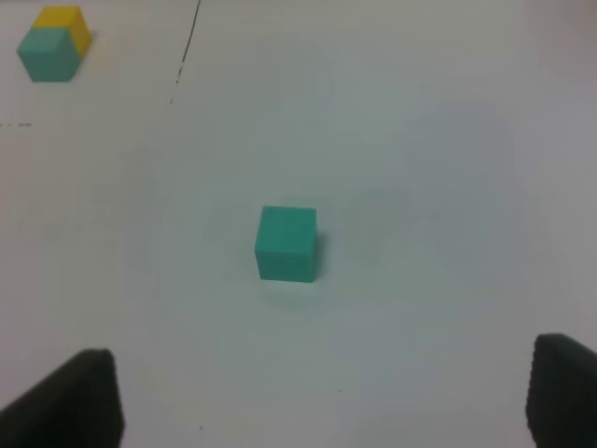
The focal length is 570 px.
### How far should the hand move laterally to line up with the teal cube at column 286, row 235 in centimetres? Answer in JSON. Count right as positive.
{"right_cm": -0.4}

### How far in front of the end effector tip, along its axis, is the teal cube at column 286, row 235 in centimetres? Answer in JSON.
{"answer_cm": 21.0}

